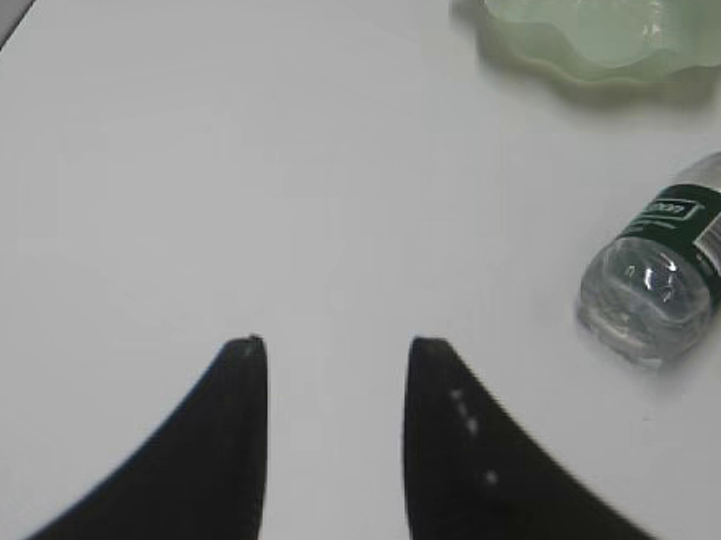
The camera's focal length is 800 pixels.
(1) Would turning the camera to the right make the bottle located at (654, 286) drift toward the edge of the frame?
A. no
B. yes
Solution: A.
(2) Poking the bottle located at (654, 286) so it moves away from the image's vertical centre line: left or right side?
A. left
B. right
Solution: A.
